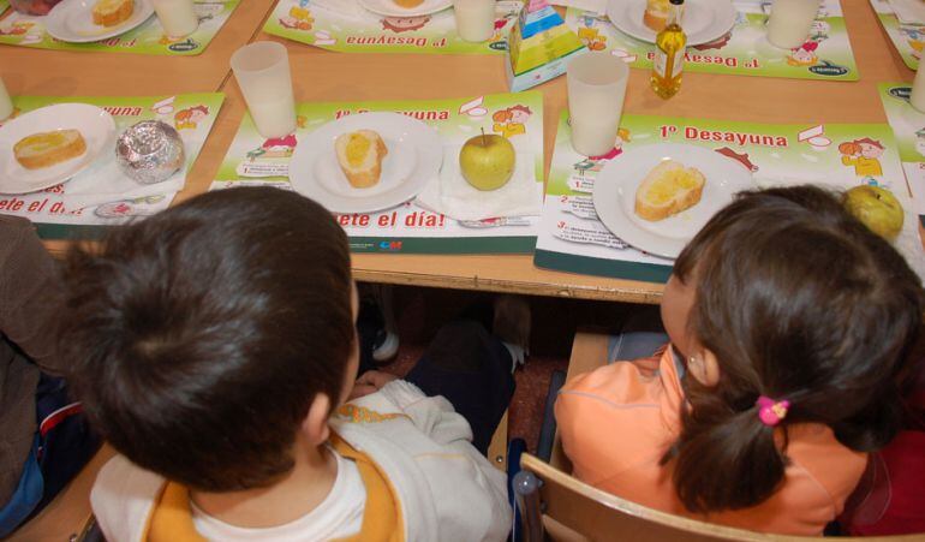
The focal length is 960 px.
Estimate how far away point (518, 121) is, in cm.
115.4
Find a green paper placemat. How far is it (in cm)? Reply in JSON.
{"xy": [726, 137], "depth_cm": 111.5}
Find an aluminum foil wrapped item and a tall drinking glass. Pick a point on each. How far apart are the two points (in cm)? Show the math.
Aluminum foil wrapped item: at (149, 152), depth ≈ 110.3 cm
Tall drinking glass: at (596, 100), depth ≈ 105.8 cm
Difference in the image plane ≈ 50.9 cm
Depth difference = 110.3 − 105.8 = 4.5 cm
Straight-line distance = √(difference in the image plane² + depth difference²) = √(50.9² + 4.5²) = 51.1 cm
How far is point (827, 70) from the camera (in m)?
1.19
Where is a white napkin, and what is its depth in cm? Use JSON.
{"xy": [113, 185], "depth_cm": 113.0}
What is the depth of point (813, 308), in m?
0.76
